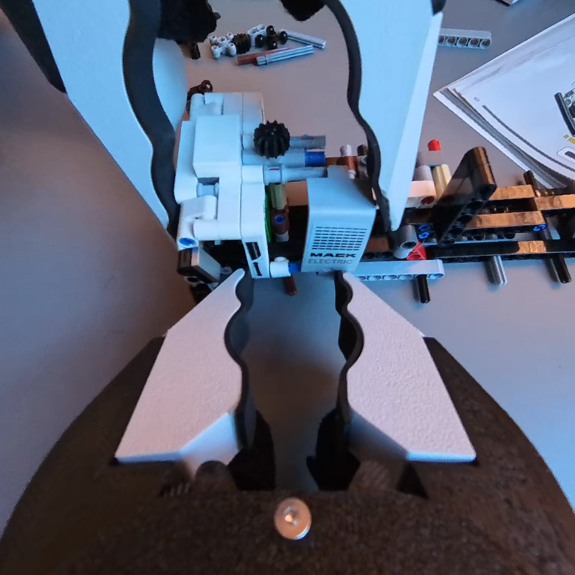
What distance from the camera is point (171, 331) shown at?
9.6 centimetres

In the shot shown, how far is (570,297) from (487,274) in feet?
0.14

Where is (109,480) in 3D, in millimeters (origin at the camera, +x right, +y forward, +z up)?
(-34, 58, -37)

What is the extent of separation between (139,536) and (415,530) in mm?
42

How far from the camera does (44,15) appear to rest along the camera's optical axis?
86mm

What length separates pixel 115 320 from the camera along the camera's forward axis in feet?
0.55

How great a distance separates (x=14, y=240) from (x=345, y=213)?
0.661ft

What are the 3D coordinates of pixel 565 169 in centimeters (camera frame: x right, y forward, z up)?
(16.1, 17.8, 6.8)

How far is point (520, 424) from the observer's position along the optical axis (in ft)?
0.44

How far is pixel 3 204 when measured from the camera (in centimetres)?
20.5

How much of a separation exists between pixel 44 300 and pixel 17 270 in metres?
0.03

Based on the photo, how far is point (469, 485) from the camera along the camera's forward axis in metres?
0.05

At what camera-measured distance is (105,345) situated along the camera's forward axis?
16.3 cm

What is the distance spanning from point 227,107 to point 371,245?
0.282 ft

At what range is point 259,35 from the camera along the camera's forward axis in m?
0.24

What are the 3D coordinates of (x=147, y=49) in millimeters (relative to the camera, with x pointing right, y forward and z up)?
(-41, 98, 70)

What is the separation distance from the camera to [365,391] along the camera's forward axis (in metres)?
0.07
